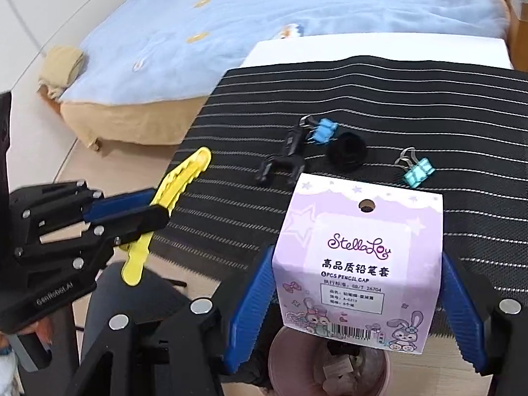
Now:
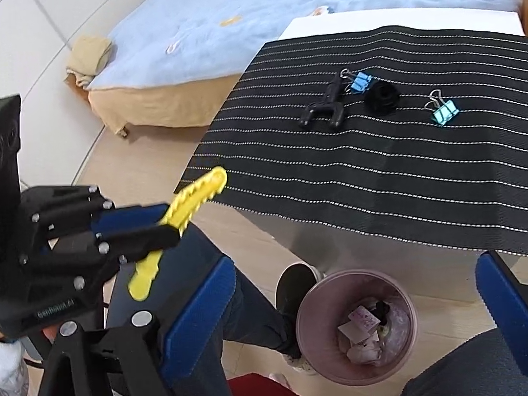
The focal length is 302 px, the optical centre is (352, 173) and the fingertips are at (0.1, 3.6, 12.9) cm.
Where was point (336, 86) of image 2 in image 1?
[297, 136]
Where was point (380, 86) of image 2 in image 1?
[345, 139]
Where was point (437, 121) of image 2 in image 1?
[409, 183]
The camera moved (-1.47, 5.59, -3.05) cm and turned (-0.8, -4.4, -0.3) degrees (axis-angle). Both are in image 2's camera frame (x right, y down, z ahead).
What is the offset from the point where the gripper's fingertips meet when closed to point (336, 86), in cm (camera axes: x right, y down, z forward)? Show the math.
In image 1: (297, 136)
Lens distortion: small
Without the rotation = (297, 136) rotated by (0.8, 4.4, 0.3) degrees = (321, 132)
Shift in y = 132 − 86 = 46 px
Pixels from centre = 132 − 173 = -41 px
Depth = (focal length × move down − pixels from centre × move ahead) / shift = (302 × 5.59 − (-41) × (-3.05)) / 46 = (1688.18 − 125.05) / 46 = 1563.13 / 46 = 34.0 cm
Right of the camera ≈ -1.9 cm
Down from the camera ≈ -10.0 cm
From the fingertips = (right, down, depth) − fingertips = (-1.9, -10.0, 34.0) − (0.1, 3.6, 12.9) = (-2.0, -13.6, 21.1) cm
Between the fingers? no
